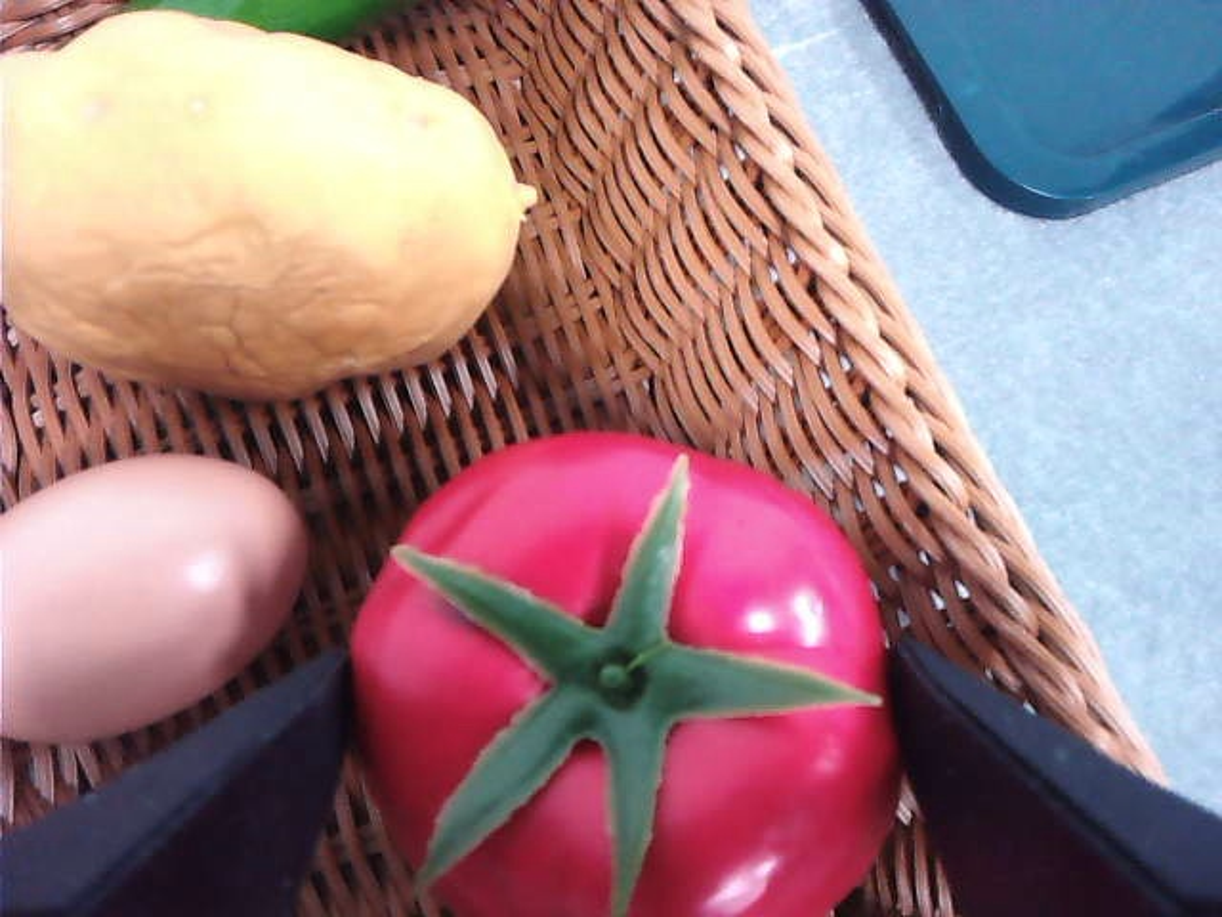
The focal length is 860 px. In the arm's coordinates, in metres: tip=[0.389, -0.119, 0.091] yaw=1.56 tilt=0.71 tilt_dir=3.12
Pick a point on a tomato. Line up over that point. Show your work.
Tomato: pixel (631, 669)
Spot straight below the gripper: (632, 667)
Gap right in the picture ≈ -0.001 m
Gap up in the picture ≈ -0.002 m
Picture right, in the arm's axes = (cos(yaw), sin(yaw)) = (cos(1.56), sin(1.56)) = (0.011, 1.000)
Picture up, in the arm's axes = (-sin(yaw), cos(yaw)) = (-1.000, 0.011)
Move = gap right * picture right + gap up * picture up = -0.001 * (0.011, 1.000) + (-0.002) * (-1.000, 0.011) = (0.002, -0.001) m
New position = tip + move = (0.389, -0.119) + (0.002, -0.001) = (0.391, -0.120) m
Length of the move = sqrt(0.002^2 + (-0.001)^2) = 0.002 m
Lined up before moving (within 0.02 m)? 0.002 < 0.02, so yes
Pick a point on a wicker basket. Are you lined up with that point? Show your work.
Wicker basket: pixel (762, 287)
Spot straight below the gripper: (632, 667)
Gap right in the picture ≈ 0.023 m
Gap up in the picture ≈ 0.066 m
Picture right, in the arm's axes = (cos(yaw), sin(yaw)) = (cos(1.56), sin(1.56)) = (0.011, 1.000)
Picture up, in the arm's axes = (-sin(yaw), cos(yaw)) = (-1.000, 0.011)
Move = gap right * picture right + gap up * picture up = 0.023 * (0.011, 1.000) + 0.066 * (-1.000, 0.011) = (-0.066, 0.024) m
New position = tip + move = (0.389, -0.119) + (-0.066, 0.024) = (0.323, -0.095) m
Length of the move = sqrt((-0.066)^2 + 0.024^2) = 0.070 m
Lined up (within 0.02 m)? 0.070 >= 0.02, so no
